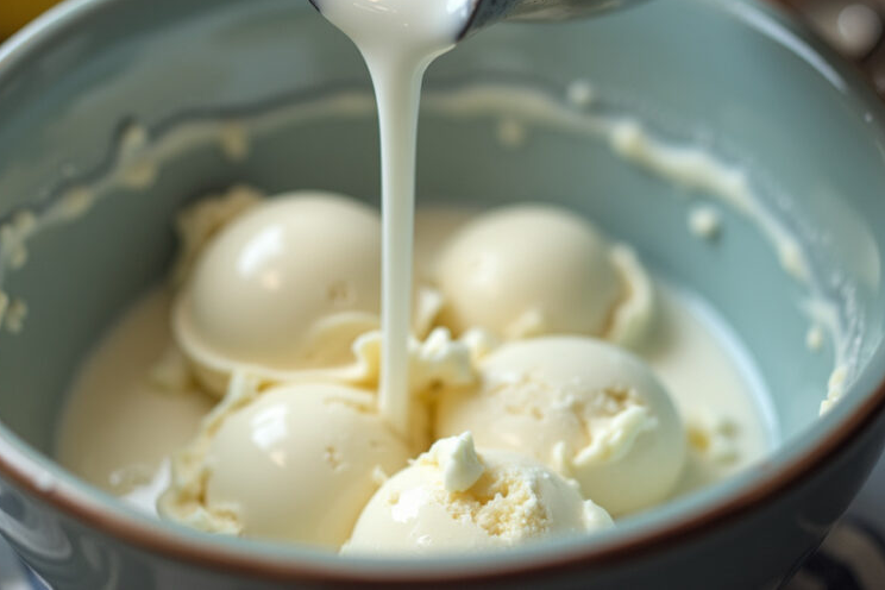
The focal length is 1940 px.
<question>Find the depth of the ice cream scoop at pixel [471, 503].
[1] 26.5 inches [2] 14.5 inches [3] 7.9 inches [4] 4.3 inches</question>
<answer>2</answer>
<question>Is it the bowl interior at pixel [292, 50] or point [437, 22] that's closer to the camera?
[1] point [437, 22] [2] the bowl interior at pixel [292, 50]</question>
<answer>1</answer>
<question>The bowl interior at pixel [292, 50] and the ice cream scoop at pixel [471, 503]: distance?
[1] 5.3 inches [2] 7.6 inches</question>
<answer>1</answer>
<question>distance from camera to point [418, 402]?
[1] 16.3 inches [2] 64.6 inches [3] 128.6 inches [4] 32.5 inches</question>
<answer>1</answer>
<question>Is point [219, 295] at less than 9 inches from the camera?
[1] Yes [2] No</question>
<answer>2</answer>
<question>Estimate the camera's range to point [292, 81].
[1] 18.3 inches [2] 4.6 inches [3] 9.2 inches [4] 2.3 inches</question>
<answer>1</answer>
